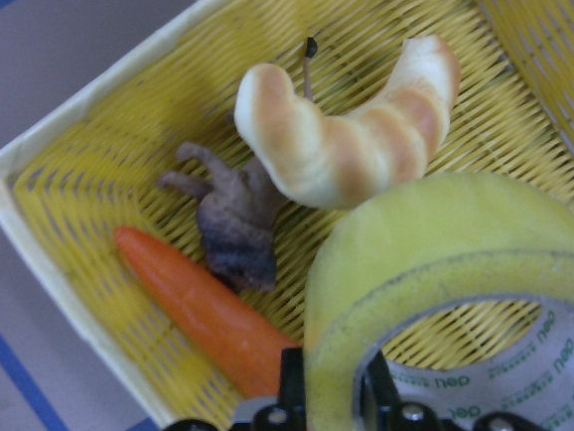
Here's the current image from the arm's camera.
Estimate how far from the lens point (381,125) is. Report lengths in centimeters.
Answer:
Along the camera's viewing axis, point (381,125) is 19.3cm out.
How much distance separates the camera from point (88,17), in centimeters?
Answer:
From where the picture was taken, point (88,17) is about 23.9cm away.
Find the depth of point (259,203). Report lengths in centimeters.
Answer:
The z-distance from the camera to point (259,203) is 23.4cm.
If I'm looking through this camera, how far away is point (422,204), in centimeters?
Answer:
Point (422,204) appears at a camera distance of 13.2cm.
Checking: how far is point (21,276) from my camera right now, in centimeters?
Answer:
From where the picture was taken, point (21,276) is about 25.0cm away.
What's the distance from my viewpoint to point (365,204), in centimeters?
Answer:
Relative to the camera, point (365,204) sits at a depth of 14.8cm.
